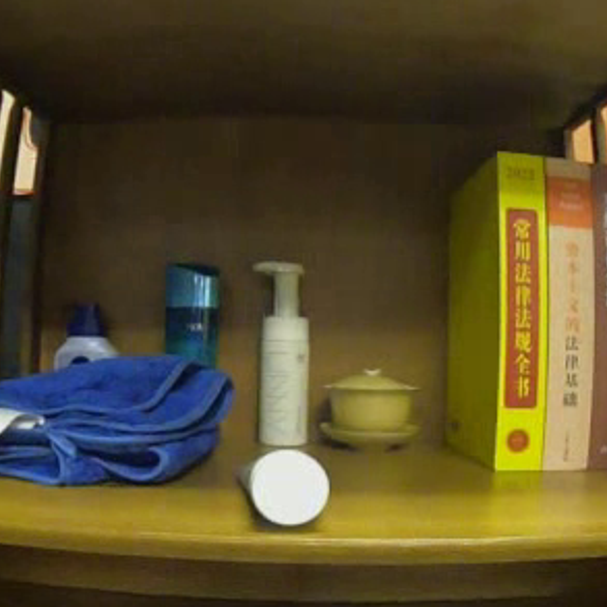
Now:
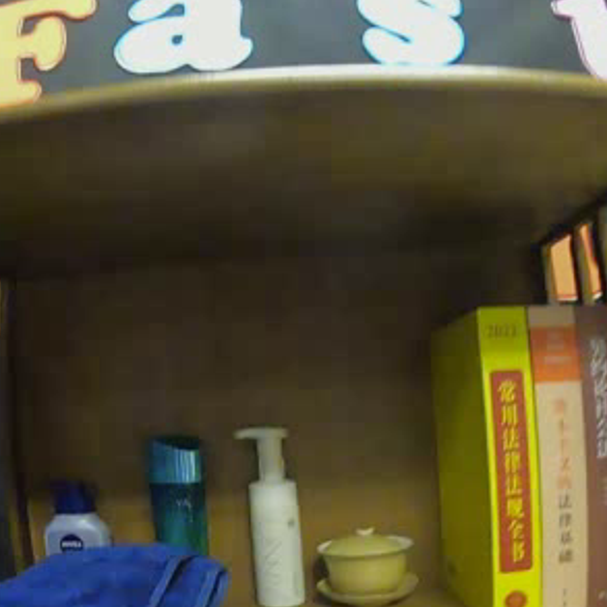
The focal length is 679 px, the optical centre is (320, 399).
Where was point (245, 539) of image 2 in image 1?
[253, 371]
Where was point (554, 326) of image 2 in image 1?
[570, 177]
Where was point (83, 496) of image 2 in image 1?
[98, 321]
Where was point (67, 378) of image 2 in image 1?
[95, 217]
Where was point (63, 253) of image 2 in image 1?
[110, 95]
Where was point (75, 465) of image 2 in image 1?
[95, 293]
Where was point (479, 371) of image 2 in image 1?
[495, 208]
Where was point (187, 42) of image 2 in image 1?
out of view
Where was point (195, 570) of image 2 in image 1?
[202, 377]
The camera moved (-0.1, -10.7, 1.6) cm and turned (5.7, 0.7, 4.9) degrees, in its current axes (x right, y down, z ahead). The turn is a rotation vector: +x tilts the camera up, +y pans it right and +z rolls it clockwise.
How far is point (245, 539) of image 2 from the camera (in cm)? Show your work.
In image 1: (253, 371)
Lens distortion: too large to triangulate
Estimated depth: about 66.1 cm
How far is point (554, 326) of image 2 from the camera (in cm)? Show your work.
In image 1: (570, 177)
Lens distortion: too large to triangulate
Estimated depth: about 51.4 cm
